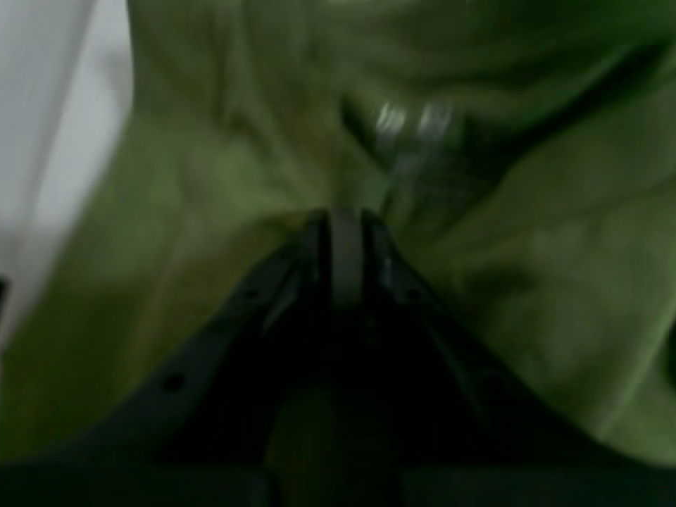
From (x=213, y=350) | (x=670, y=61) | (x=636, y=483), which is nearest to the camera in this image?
(x=636, y=483)

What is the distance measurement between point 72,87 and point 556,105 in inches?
9.42

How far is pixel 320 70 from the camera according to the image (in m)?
0.143

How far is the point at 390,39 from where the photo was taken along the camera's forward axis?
0.137 meters

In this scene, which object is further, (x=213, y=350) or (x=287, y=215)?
(x=287, y=215)

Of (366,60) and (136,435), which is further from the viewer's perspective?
(366,60)

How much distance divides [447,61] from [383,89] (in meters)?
0.023

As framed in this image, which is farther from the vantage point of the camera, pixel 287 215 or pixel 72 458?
pixel 287 215

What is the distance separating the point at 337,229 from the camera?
4.08 inches

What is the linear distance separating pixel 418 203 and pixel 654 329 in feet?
0.236

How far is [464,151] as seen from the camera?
0.125 metres

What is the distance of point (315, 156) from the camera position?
0.140 m

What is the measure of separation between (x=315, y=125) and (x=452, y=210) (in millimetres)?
58

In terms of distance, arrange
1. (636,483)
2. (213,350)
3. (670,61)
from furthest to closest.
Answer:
(670,61) > (213,350) > (636,483)

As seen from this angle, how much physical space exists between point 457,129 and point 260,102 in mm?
75

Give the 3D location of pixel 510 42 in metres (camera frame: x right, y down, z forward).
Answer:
(0.056, -0.068, 0.123)

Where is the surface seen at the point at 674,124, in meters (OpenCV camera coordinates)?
(0.093, -0.036, 0.105)

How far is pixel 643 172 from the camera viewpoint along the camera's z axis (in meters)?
0.107

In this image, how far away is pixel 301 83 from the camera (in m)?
0.145

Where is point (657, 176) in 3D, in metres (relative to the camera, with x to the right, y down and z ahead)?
(0.089, -0.022, 0.106)

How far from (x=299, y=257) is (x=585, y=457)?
69mm

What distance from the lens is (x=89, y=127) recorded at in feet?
0.658

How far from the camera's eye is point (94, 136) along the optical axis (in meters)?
0.198
